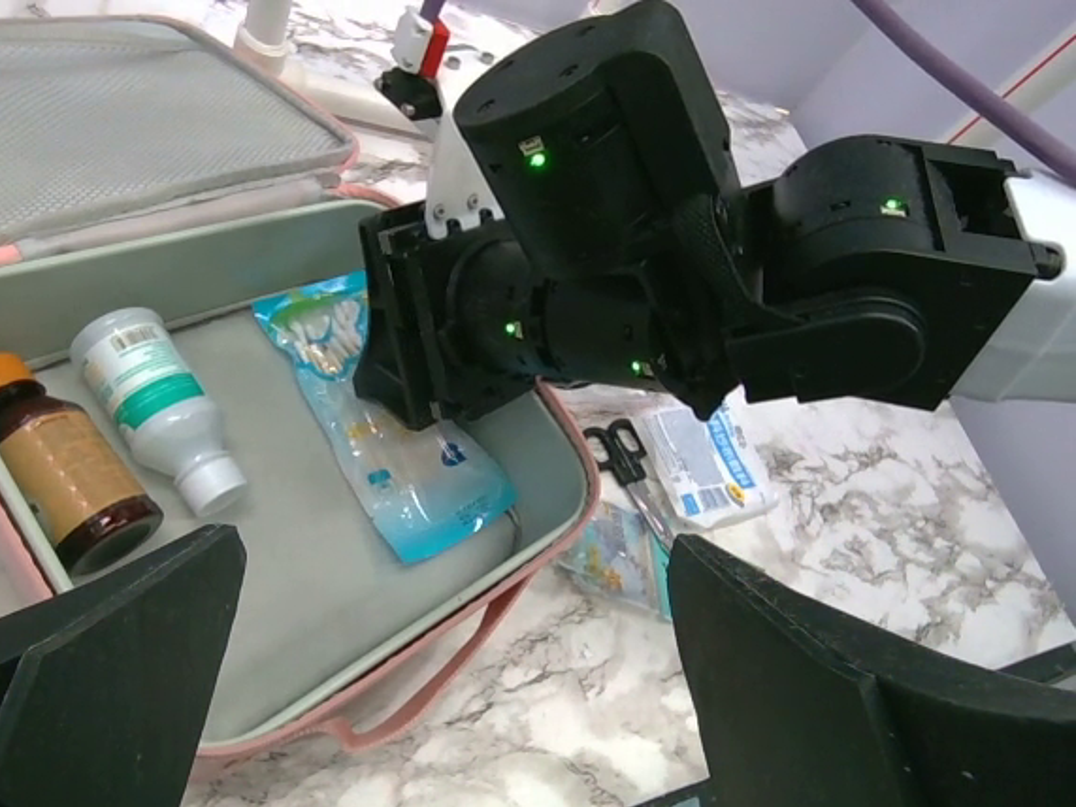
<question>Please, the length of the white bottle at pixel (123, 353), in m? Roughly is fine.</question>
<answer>0.10 meters</answer>
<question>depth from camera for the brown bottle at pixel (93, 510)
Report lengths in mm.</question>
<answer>301 millimeters</answer>
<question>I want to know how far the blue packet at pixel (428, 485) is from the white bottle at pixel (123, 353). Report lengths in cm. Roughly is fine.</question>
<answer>17 centimeters</answer>
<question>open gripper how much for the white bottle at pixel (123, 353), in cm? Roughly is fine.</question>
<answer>4 centimeters</answer>
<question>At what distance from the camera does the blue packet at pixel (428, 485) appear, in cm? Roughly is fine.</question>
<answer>42 centimeters</answer>
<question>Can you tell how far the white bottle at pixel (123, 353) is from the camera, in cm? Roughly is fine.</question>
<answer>34 centimeters</answer>
